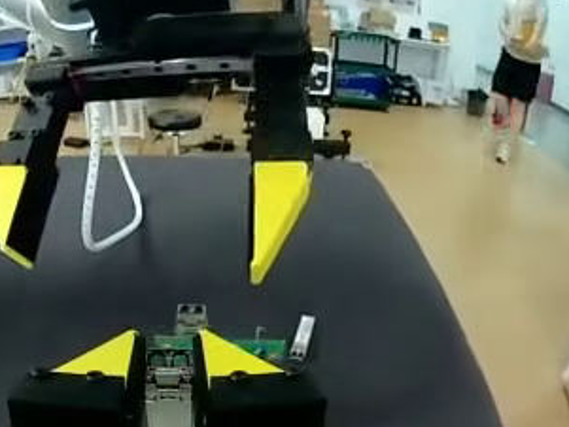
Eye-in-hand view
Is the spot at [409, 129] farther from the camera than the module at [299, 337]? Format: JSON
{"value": true}
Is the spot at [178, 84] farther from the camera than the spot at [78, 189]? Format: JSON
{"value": false}
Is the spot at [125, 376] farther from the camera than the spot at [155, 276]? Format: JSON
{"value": false}
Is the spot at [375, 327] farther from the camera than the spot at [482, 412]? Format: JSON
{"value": true}
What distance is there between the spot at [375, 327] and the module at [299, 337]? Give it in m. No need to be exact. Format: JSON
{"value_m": 0.09}
